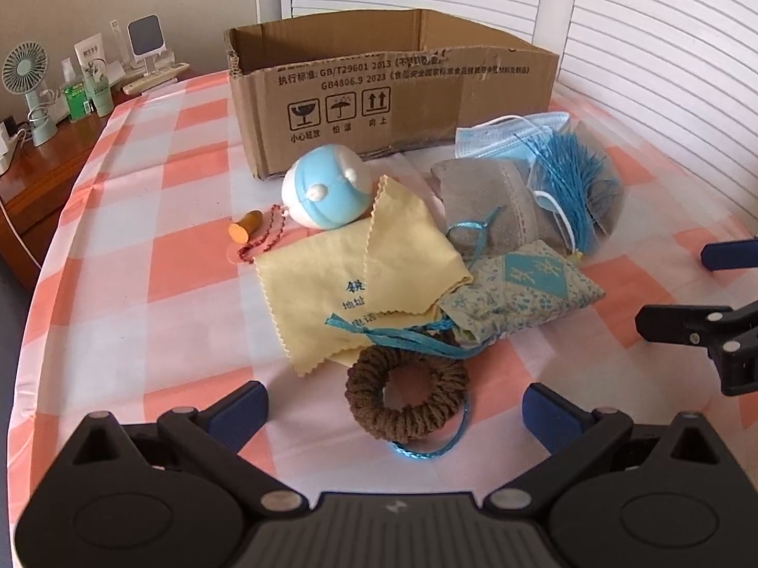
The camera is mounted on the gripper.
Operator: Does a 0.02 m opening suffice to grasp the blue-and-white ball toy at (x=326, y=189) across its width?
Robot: no
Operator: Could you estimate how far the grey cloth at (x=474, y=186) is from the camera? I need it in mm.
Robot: 220 mm
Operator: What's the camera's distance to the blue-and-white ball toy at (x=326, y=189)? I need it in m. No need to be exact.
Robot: 0.19 m
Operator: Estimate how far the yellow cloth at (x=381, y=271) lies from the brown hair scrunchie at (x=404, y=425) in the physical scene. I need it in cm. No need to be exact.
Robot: 9 cm
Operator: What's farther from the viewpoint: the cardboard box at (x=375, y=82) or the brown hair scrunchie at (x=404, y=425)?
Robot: the cardboard box
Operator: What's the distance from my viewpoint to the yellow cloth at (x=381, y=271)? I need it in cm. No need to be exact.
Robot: 20 cm
